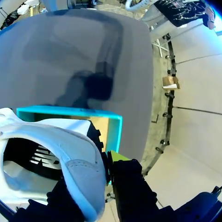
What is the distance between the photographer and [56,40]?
1.119 ft

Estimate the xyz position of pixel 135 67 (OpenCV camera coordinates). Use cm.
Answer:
(13.2, -22.7, 46.4)

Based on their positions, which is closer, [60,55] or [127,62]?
[60,55]

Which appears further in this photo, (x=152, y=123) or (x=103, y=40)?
(x=152, y=123)

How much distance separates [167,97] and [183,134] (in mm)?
674

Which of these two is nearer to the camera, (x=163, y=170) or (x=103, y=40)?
(x=103, y=40)

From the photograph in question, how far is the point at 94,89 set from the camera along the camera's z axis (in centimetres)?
42.2

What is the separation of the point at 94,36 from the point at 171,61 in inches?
69.82

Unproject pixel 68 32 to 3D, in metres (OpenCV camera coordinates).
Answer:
(-0.207, -0.416, 0.349)

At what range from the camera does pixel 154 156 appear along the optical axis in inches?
61.23

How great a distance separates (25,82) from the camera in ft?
1.064

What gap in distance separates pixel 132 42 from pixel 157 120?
1.337 meters

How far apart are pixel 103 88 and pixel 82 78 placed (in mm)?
105

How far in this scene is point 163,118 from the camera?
4.977 feet

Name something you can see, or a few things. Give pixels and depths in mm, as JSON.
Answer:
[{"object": "box", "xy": [114, 125], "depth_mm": 366}]

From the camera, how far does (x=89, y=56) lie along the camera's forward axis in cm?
39.8

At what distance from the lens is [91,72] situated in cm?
41.0

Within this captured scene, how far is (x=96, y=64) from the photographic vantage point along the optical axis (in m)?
0.412
